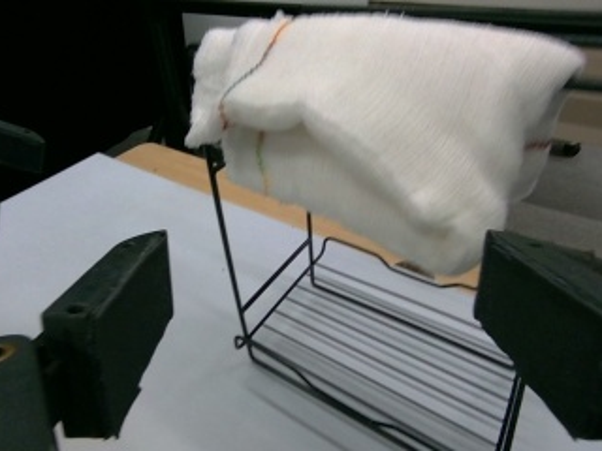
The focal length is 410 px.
**Estimate how far from the lens the towel located at (388, 123) is. Answer in inches. Answer in JSON.**
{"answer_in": 5.5}

